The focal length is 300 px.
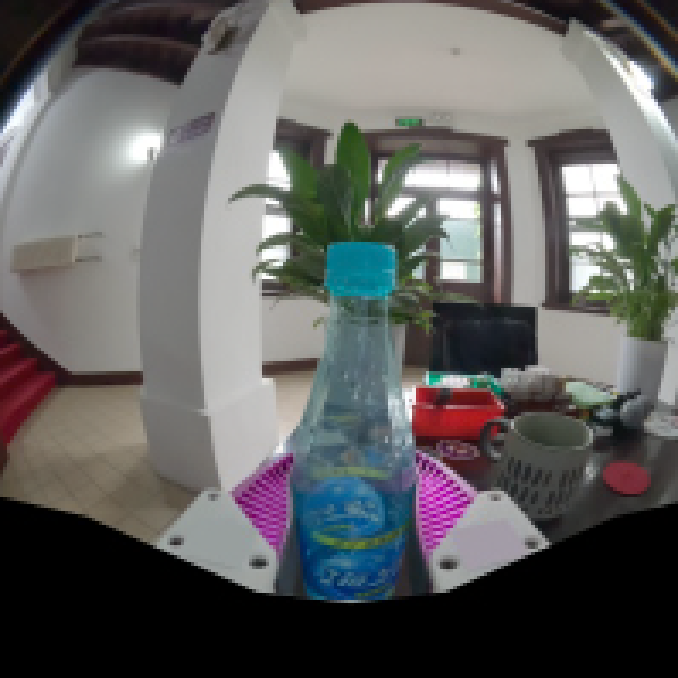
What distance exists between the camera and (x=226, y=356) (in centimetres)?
119.0

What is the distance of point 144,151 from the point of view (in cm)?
228.5

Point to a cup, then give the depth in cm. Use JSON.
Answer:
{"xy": [543, 461], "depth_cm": 19.3}

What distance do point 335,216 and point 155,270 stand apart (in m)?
1.014

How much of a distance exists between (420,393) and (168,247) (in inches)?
43.45

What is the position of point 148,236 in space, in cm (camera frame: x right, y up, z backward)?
(-85.7, 44.6, -106.5)

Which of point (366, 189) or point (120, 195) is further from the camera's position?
point (120, 195)

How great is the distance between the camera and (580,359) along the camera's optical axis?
7.959 feet

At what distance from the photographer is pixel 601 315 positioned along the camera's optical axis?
7.105 ft

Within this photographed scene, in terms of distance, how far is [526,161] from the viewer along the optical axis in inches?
101.09

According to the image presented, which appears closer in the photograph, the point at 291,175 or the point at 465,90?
the point at 291,175

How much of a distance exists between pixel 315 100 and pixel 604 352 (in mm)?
4426

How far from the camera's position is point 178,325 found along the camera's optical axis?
3.461 feet

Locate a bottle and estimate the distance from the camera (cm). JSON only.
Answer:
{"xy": [352, 430], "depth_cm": 9.6}

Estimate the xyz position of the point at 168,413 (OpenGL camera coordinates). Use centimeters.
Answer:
(-73.0, -32.1, -109.1)

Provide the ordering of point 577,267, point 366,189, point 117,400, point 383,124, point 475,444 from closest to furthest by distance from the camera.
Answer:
point 475,444 → point 366,189 → point 117,400 → point 577,267 → point 383,124

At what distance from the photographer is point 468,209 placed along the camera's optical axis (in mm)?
3279

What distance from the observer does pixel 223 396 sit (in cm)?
117.5

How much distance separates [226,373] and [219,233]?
1.894 ft
